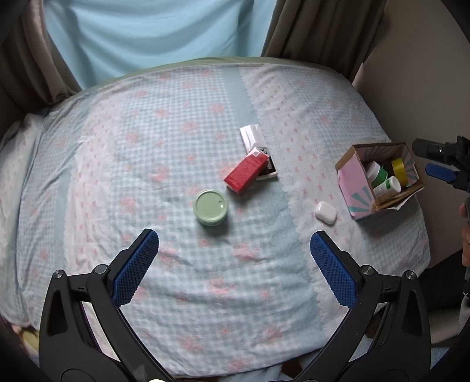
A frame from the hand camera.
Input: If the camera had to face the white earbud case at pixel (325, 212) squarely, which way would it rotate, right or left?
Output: Right
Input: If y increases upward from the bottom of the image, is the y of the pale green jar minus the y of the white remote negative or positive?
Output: Negative
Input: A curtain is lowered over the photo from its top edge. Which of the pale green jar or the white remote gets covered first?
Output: The white remote
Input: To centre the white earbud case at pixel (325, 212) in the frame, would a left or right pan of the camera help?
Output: Right
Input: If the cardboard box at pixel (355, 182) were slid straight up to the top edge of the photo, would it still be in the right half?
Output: Yes
